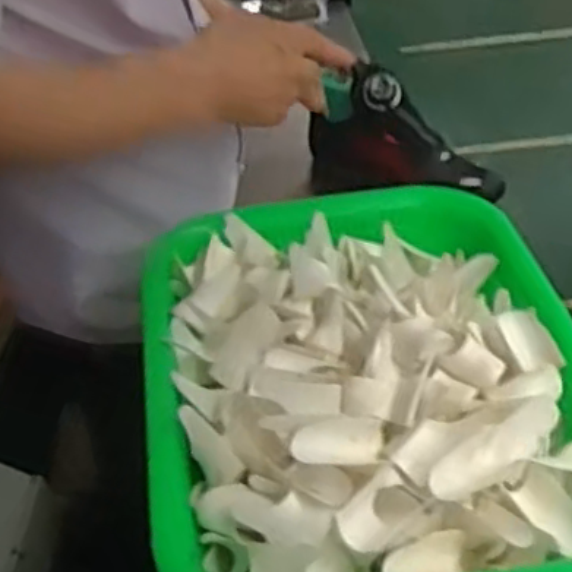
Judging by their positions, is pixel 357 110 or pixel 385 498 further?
pixel 357 110

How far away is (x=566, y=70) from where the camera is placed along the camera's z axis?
144.6 centimetres

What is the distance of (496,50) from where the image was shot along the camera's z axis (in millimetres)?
1437

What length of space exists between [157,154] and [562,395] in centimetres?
42.2

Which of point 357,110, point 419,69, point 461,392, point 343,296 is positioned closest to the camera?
point 461,392

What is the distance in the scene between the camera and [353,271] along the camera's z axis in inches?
29.44

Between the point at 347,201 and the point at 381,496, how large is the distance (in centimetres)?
32.4

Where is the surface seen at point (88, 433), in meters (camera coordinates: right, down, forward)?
(-0.383, 0.286, 1.713)

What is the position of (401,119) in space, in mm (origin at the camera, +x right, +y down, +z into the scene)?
(121, -173, 945)

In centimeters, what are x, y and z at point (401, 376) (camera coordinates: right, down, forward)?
(7.6, 6.0, 58.5)

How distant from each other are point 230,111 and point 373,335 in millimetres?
277

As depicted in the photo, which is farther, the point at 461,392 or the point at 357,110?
the point at 357,110

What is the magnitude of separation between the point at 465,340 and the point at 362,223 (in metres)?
0.203

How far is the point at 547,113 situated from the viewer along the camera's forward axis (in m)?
1.470

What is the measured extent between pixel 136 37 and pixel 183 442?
14.71 inches

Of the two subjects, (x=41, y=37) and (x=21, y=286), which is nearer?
(x=41, y=37)

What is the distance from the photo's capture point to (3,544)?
4.408 feet

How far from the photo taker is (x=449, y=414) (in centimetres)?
57.6

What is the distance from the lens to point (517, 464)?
1.765ft

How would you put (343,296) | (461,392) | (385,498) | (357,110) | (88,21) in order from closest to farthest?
(385,498)
(461,392)
(343,296)
(88,21)
(357,110)

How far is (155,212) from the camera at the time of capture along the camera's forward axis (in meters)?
0.854

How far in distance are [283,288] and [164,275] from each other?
0.097 metres

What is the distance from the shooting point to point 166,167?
83.8 cm
